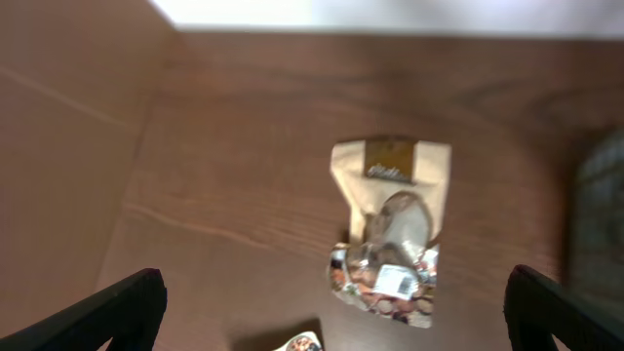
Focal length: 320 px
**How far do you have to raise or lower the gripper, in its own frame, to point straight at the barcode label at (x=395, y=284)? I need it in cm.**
21cm down

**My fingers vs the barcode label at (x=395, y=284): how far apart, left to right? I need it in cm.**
10cm right

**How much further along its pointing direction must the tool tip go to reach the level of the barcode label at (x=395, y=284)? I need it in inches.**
8in

